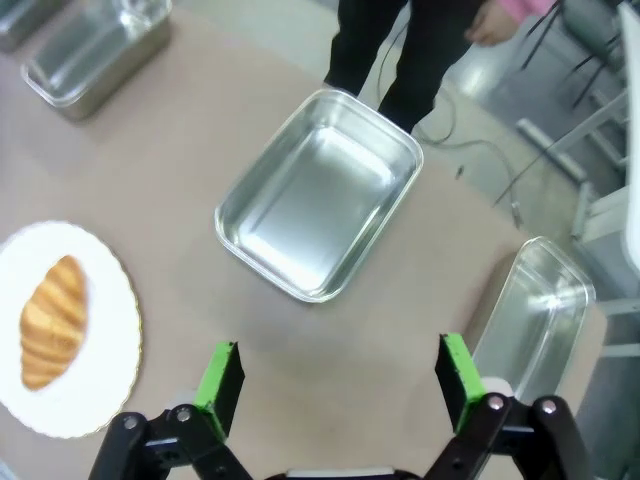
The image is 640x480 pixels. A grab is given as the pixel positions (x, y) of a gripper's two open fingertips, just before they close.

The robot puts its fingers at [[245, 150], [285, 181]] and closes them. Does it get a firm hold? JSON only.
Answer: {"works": true}

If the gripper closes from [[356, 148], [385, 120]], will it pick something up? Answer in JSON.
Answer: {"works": true}

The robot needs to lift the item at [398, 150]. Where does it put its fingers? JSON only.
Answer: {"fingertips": [[261, 136], [299, 160]]}

